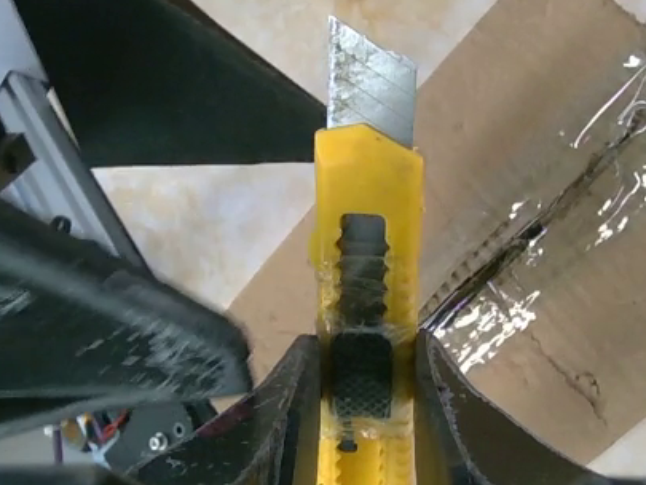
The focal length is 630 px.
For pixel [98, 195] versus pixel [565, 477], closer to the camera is pixel [565, 477].
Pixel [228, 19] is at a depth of 49 cm.
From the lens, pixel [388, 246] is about 13 cm away.
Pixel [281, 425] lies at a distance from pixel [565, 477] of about 4 cm.
